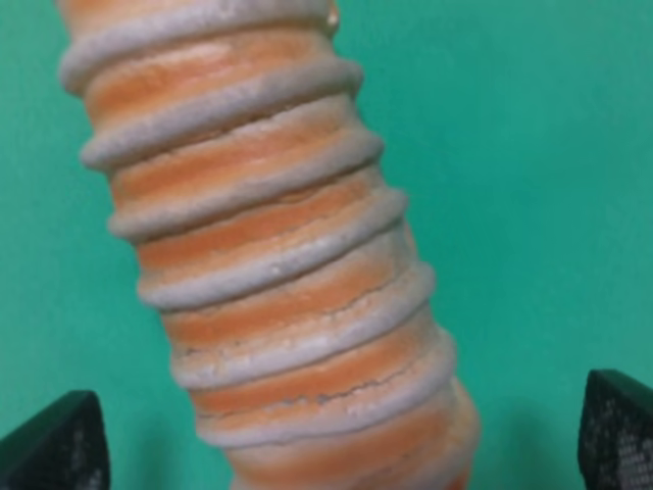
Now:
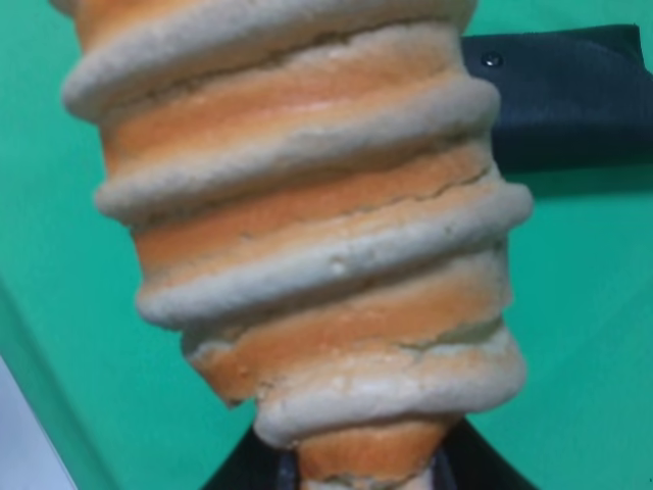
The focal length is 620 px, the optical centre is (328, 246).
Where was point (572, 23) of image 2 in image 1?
out of view
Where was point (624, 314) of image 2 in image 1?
out of view
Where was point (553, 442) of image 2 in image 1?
out of view
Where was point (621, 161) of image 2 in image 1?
out of view
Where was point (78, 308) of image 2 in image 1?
out of view
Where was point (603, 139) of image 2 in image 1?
out of view
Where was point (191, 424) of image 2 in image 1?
out of view
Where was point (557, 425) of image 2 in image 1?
out of view
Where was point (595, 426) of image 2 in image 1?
out of view
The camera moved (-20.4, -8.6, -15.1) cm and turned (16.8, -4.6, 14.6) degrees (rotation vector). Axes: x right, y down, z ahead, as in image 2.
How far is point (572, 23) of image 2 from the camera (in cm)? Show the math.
Match in image 1: out of view, so can't triangulate
Depth by eye ≈ 31.7 cm
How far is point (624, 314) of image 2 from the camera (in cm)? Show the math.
Match in image 1: out of view, so can't triangulate
Depth by eye ≈ 31.1 cm
